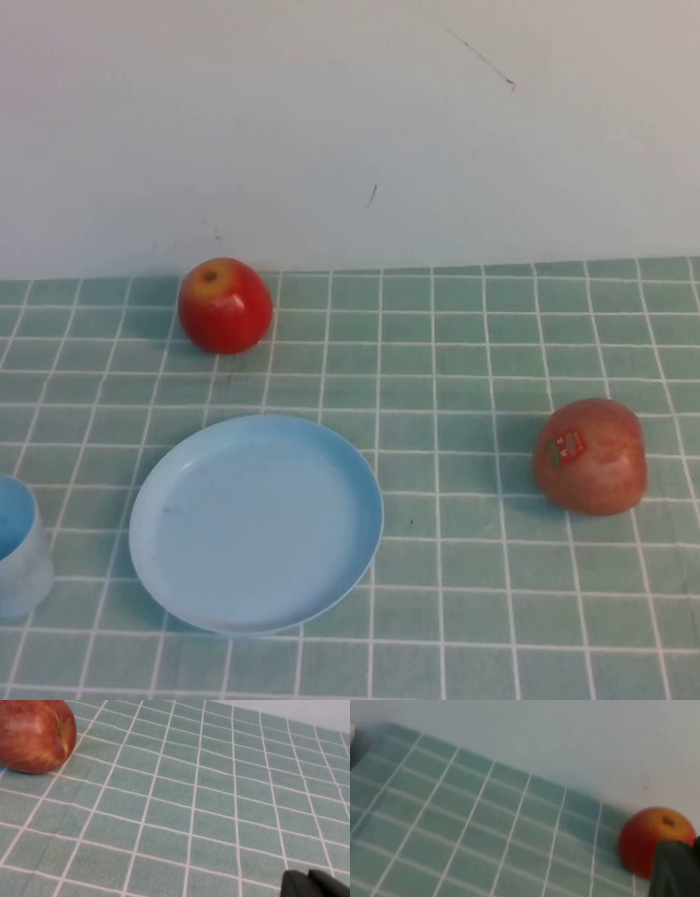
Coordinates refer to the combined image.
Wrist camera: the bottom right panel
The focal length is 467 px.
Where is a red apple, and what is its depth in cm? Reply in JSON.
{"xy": [647, 835], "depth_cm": 49.9}
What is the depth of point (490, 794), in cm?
55.9
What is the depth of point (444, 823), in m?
0.499
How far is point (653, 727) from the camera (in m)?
0.545
